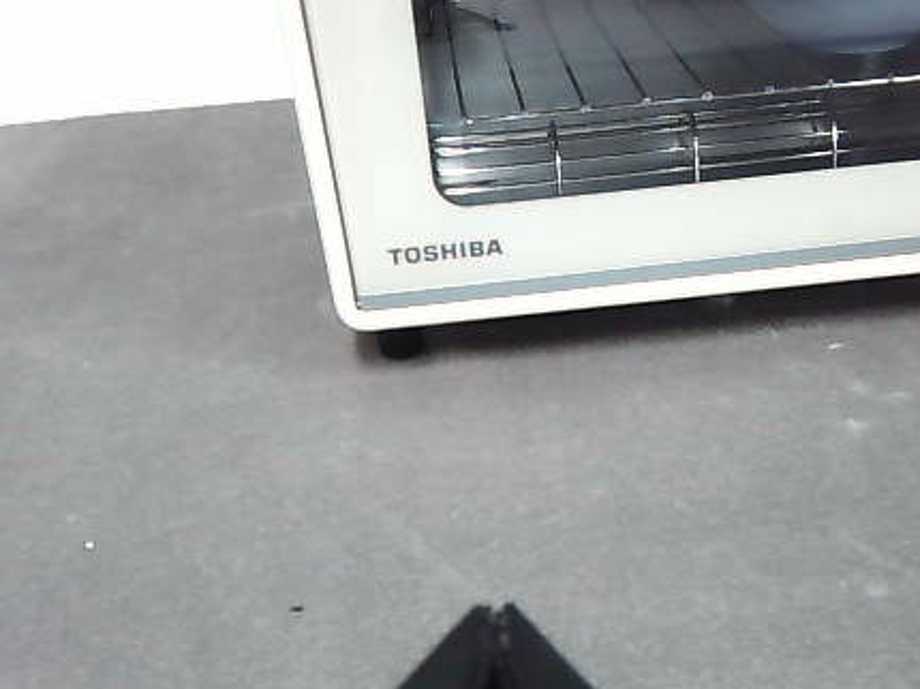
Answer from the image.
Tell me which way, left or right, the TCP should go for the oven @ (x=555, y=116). Right, no doubt.
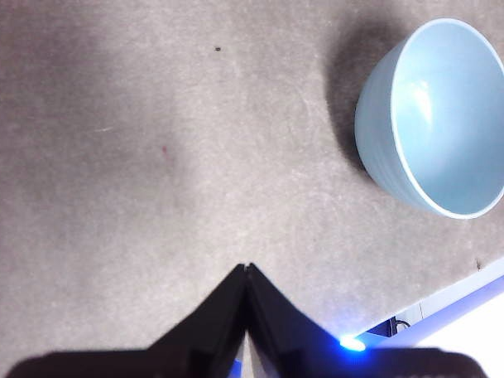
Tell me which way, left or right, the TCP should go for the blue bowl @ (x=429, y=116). Right, no doubt.
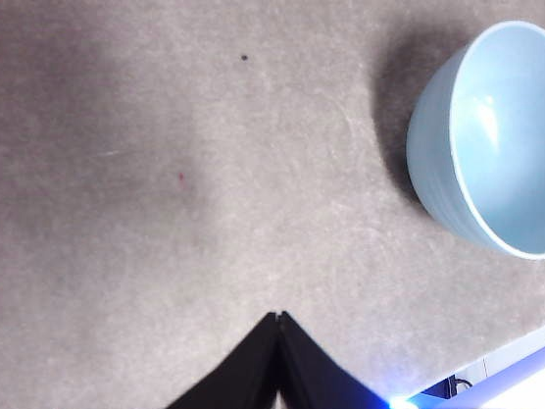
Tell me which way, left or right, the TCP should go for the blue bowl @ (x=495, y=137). Right, no doubt.
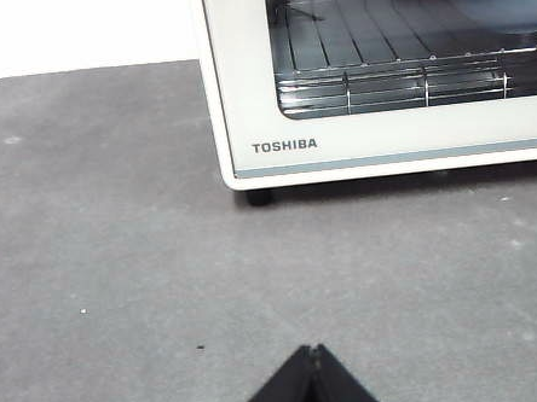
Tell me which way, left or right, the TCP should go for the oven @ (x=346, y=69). Right, no doubt.
